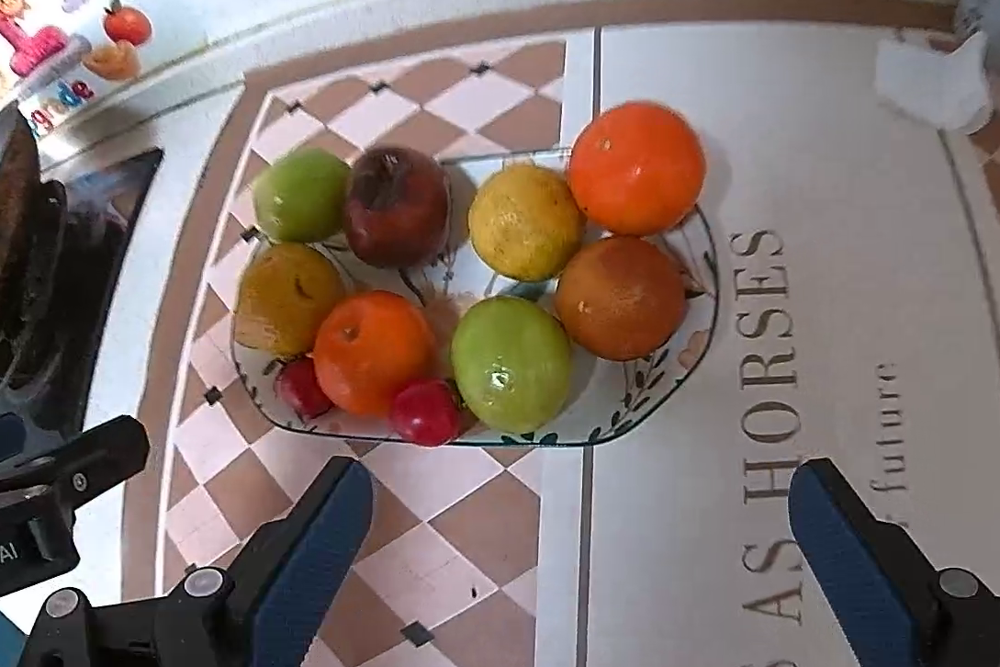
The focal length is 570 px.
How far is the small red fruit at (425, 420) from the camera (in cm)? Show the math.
True size ≈ 2.9 cm
Edge pixels: (416, 382), (432, 446)
Apparent size = √((432 - 416)² + (446 - 382)²) = 66 px
Distance from the camera = focal length · true size / apparent size = 570 · 2.9 / 66 = 25.0 cm
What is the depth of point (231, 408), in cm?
31.2
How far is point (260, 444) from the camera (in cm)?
29.8
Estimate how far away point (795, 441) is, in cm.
25.3
